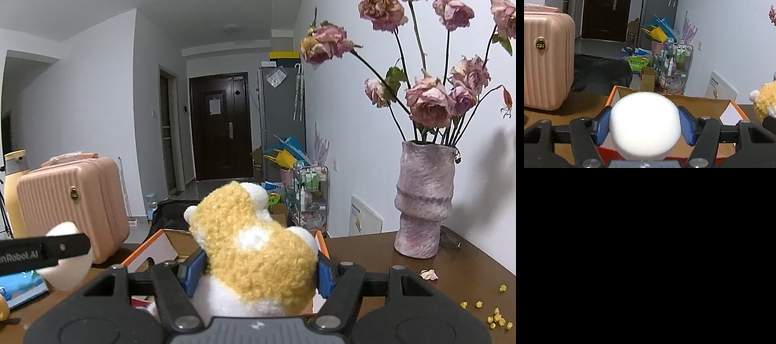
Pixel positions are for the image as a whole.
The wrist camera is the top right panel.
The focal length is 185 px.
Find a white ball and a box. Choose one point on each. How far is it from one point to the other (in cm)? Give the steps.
White ball: at (645, 125), depth ~ 12.3 cm
Box: at (711, 105), depth ~ 47.9 cm
Offset across the image ~ 19.4 cm
Depth offset = 47.9 - 12.3 = 35.6 cm
Distance = sqrt(offset across the image**2 + depth offset**2) = sqrt(19.4**2 + 35.6**2) = 40.5 cm
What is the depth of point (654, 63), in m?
2.622
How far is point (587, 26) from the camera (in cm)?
456.0
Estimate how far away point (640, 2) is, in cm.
450.8
